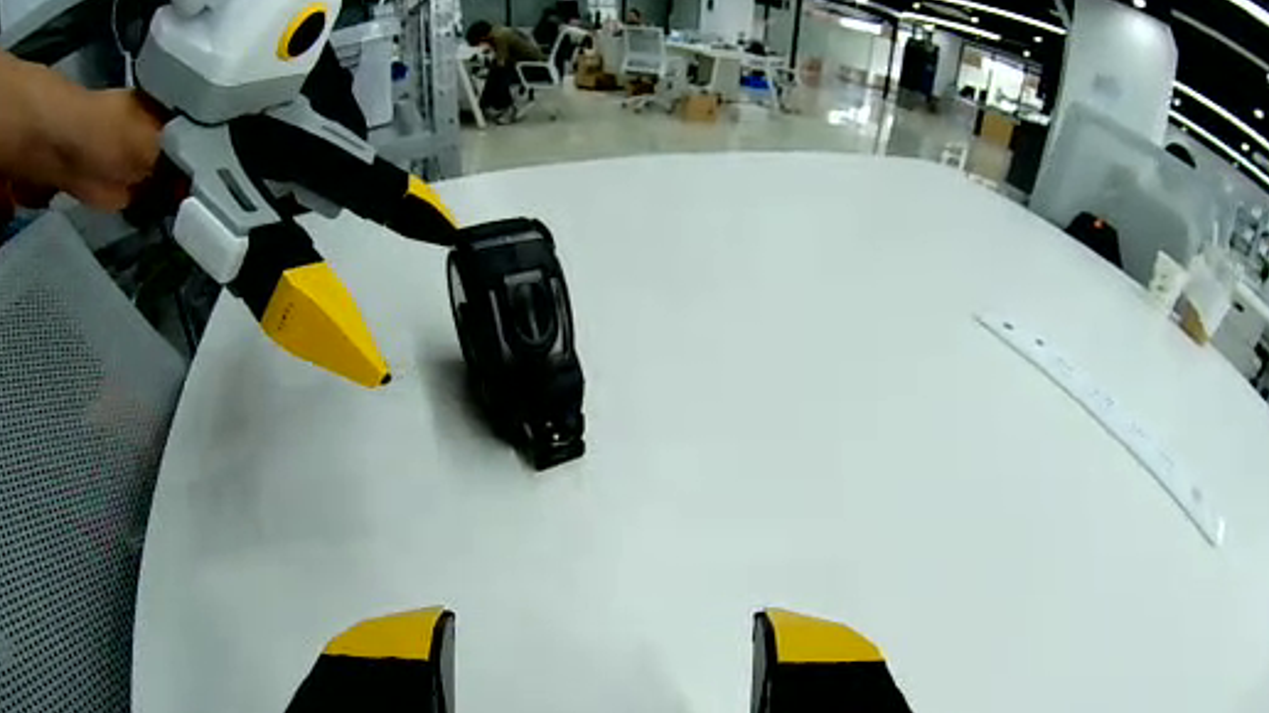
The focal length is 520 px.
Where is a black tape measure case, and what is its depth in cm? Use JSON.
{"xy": [507, 279], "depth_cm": 21.4}
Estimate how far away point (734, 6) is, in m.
4.898
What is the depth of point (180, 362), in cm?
27.9
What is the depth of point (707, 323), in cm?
32.5
